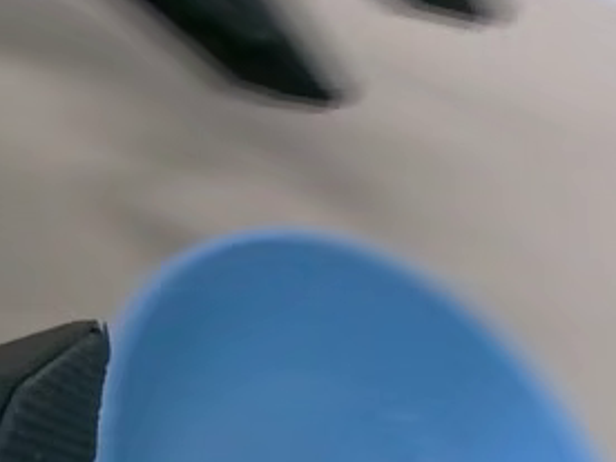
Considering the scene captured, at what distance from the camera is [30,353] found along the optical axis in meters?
0.084

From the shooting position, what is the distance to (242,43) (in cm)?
22.4

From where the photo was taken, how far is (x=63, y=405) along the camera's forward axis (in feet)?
0.280

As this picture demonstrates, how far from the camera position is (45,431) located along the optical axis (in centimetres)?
8.0

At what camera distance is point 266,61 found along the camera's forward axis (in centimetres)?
22.5
